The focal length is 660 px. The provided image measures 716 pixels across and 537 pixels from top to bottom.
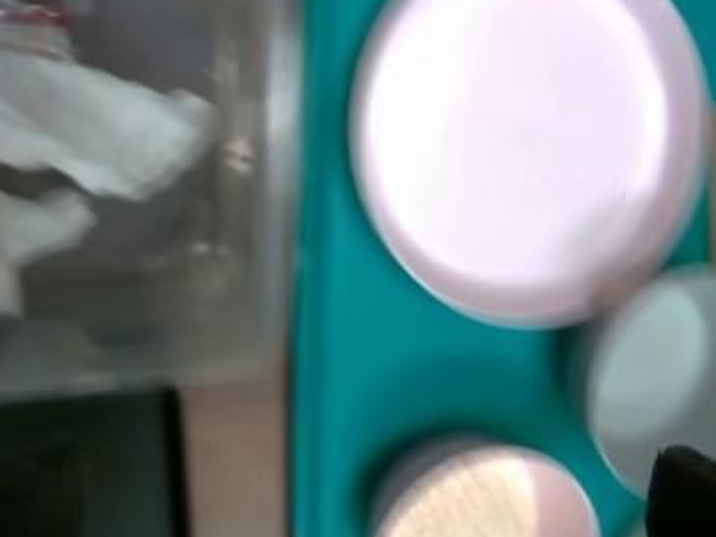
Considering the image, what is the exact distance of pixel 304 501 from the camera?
0.335 m

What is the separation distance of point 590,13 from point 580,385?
0.189 metres

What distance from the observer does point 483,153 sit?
1.066 ft

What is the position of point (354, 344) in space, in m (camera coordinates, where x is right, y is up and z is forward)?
(-0.001, -0.038, 0.330)

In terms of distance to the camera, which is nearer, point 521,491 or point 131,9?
point 131,9

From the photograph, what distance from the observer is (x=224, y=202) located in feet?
0.974

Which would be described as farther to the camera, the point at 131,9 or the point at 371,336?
the point at 371,336

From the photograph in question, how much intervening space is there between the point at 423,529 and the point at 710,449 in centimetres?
16.5

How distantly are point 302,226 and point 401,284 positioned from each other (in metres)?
0.061

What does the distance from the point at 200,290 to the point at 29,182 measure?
0.084 m

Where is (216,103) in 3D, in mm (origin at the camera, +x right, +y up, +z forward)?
(-62, 73, 286)

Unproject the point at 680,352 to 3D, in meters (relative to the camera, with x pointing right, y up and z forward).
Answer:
(0.188, -0.049, 0.377)

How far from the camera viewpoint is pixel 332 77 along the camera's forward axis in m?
0.301

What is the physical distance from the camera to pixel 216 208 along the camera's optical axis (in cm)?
29.7

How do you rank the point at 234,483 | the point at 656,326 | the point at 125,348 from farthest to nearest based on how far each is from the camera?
the point at 656,326 > the point at 234,483 > the point at 125,348

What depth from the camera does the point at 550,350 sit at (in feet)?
1.179

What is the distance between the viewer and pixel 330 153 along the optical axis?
30.7cm

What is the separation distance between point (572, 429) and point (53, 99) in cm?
31.0

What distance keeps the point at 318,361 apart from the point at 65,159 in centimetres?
14.9

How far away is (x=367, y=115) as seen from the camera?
0.292 m

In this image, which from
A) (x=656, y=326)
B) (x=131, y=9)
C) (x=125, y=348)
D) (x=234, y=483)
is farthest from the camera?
(x=656, y=326)

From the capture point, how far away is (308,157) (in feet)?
0.982

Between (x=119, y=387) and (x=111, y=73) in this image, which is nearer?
(x=111, y=73)
